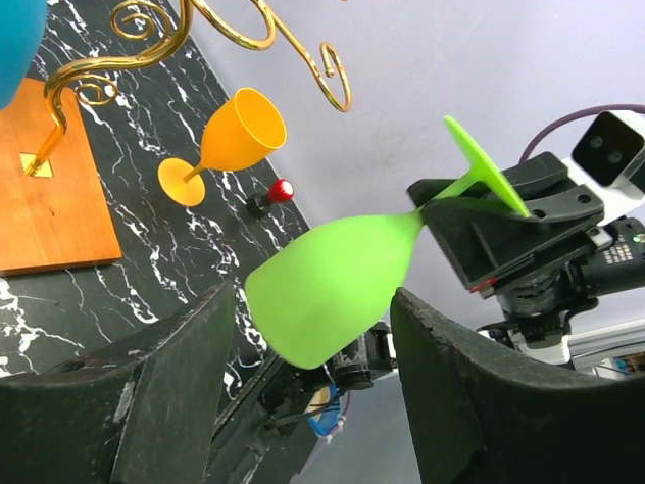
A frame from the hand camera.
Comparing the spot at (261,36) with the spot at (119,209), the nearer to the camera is the spot at (119,209).
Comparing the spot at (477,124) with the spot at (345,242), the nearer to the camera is the spot at (345,242).
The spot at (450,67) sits 61 cm from the camera.
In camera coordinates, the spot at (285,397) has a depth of 54 cm.
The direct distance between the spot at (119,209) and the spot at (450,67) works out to 51 cm.
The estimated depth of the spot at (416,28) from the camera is 60 cm.
